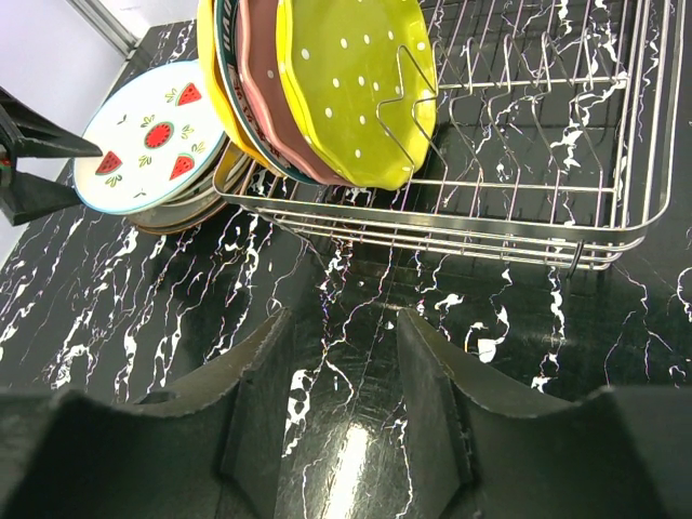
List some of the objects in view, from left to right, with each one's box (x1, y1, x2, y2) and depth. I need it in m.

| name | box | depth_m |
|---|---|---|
| yellow plate | [197, 0, 268, 167] | 0.292 |
| metal dish rack | [224, 0, 686, 269] | 0.371 |
| pink plate | [236, 0, 352, 186] | 0.291 |
| yellow plate | [276, 0, 437, 189] | 0.331 |

